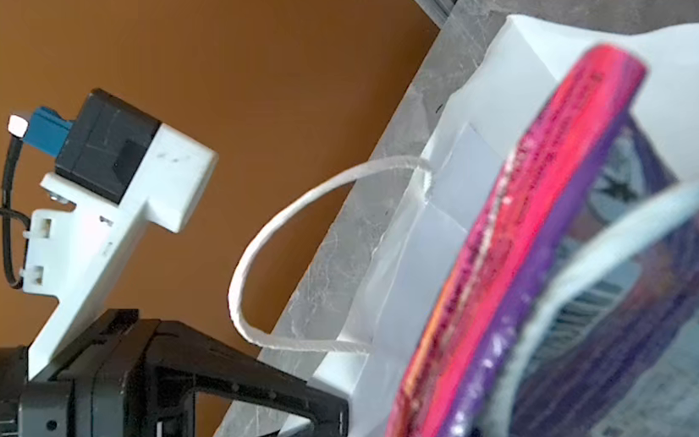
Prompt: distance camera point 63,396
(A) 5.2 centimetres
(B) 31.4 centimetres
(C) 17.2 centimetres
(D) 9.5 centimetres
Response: (C) 17.2 centimetres

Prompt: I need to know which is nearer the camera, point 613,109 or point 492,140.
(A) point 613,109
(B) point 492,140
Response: (A) point 613,109

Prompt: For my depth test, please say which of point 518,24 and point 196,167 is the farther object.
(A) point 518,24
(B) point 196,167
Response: (A) point 518,24

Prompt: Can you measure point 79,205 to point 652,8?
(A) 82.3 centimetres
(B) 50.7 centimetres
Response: (B) 50.7 centimetres

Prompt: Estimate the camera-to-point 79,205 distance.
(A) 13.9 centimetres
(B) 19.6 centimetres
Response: (B) 19.6 centimetres

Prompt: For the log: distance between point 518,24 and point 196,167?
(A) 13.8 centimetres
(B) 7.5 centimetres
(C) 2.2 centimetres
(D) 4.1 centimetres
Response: (A) 13.8 centimetres

